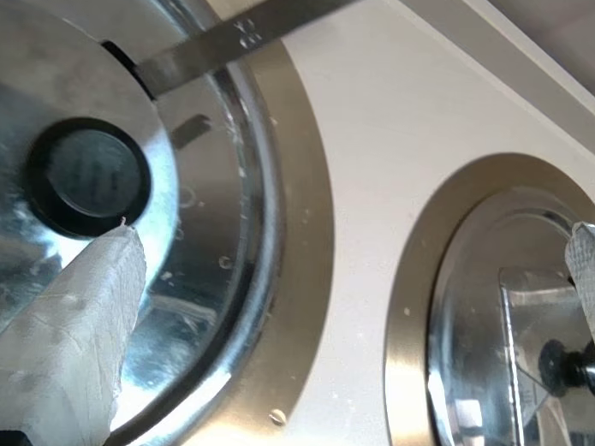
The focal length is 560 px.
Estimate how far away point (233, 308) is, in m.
0.248
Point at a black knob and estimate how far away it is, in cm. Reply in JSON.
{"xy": [87, 176], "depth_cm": 21.2}
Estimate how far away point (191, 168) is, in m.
0.247
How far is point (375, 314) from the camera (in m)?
0.308
